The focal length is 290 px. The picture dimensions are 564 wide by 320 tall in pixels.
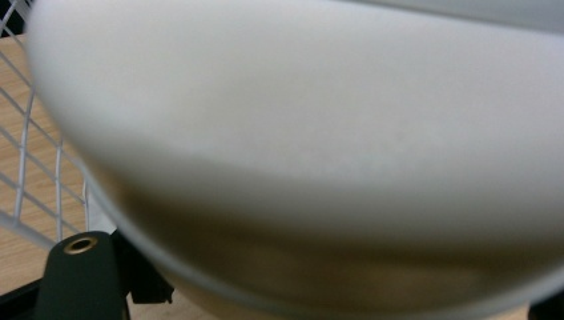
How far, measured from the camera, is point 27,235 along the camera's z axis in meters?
0.116

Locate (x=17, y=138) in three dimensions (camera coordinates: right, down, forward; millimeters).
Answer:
(-207, -17, 225)

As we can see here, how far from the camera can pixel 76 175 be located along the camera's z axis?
20.3cm

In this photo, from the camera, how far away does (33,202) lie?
0.113 metres

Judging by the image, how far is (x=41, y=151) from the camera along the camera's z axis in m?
0.216

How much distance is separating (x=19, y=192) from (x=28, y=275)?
73 mm

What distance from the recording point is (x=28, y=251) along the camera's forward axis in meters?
0.169

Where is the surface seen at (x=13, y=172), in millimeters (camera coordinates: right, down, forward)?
(-190, 9, 203)

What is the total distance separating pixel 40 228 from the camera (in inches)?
6.98

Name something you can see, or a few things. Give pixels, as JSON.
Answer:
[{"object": "bowl", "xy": [299, 152]}]

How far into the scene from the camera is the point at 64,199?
0.625 feet

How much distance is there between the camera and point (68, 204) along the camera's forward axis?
0.187 meters
